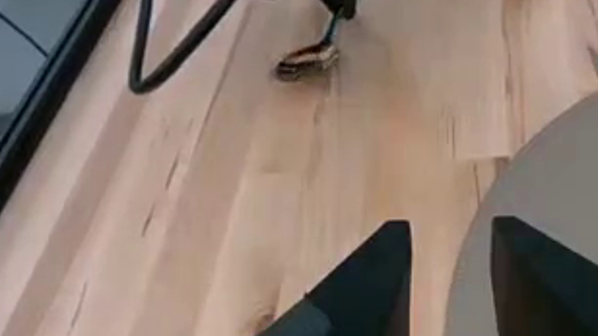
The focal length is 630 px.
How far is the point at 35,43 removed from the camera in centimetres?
233.5

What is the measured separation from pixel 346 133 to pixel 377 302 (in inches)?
14.14

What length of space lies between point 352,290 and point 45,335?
37.5 cm

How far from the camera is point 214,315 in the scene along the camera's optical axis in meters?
0.37

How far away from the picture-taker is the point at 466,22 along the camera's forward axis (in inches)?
18.11

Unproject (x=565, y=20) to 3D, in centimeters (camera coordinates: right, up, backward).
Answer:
(19.2, 10.7, -42.7)

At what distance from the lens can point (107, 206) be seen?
46.1 cm

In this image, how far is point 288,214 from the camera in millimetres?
402

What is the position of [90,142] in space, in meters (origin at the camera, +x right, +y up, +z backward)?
(-0.158, 0.020, -0.512)

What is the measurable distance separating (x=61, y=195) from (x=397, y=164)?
24.8cm

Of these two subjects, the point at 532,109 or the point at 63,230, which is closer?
the point at 532,109

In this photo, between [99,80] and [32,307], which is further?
[99,80]

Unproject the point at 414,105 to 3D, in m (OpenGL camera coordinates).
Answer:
(0.080, 0.043, -0.425)

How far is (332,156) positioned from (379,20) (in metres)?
0.14

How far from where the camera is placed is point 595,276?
7.8 centimetres

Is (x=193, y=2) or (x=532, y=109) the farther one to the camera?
(x=193, y=2)

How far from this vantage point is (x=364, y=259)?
0.09 metres

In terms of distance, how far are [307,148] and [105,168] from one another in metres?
0.16

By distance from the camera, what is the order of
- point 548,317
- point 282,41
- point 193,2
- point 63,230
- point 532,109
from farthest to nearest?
point 193,2, point 282,41, point 63,230, point 532,109, point 548,317

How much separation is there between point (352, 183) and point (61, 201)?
0.712 ft

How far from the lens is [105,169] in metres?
0.49

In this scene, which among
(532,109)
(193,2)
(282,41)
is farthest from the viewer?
(193,2)

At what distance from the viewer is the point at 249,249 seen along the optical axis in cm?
39.6
